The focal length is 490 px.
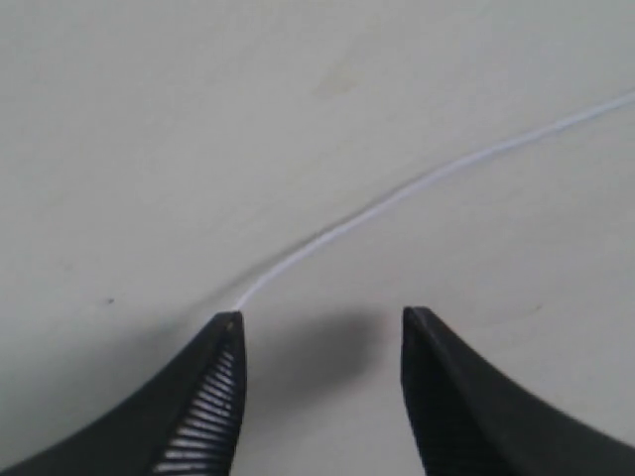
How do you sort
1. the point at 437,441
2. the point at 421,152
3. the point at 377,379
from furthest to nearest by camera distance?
the point at 377,379 > the point at 421,152 > the point at 437,441

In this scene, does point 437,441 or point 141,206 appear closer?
point 437,441

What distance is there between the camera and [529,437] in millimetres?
66

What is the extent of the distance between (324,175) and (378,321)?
0.139 feet

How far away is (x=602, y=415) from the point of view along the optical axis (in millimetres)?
132

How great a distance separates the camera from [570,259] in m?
0.120

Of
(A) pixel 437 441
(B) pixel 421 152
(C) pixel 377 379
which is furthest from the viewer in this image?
(C) pixel 377 379

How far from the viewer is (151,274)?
0.133 m

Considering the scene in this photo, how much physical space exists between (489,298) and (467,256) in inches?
0.52

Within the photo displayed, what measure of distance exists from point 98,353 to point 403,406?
89 mm

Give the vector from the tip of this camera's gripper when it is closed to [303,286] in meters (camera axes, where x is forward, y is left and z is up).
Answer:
(0.010, 0.005, 0.013)

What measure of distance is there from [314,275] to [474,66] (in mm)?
63

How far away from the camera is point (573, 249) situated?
0.119 m

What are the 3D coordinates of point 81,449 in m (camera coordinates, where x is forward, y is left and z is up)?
(0.065, 0.031, -0.031)

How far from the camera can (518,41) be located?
4.17 inches

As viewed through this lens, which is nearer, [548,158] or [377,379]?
[548,158]

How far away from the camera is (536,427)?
68mm

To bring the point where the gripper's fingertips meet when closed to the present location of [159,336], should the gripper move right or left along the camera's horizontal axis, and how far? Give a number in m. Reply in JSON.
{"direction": "left", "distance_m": 0.046}

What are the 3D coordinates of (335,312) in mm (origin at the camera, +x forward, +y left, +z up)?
(131, -5, -26)

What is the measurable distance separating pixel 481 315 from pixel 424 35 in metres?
0.071

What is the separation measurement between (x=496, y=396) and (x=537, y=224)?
54 mm

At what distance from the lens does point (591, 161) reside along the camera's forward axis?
112 mm

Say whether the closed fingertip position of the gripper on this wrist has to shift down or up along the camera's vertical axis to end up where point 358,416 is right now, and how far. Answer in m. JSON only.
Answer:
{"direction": "down", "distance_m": 0.026}

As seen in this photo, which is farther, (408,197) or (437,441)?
(408,197)

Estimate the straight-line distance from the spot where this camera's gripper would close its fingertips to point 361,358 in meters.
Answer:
0.020

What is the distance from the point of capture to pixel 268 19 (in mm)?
109

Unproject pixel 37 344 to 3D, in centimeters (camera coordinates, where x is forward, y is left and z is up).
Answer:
(14.4, 8.1, -3.8)
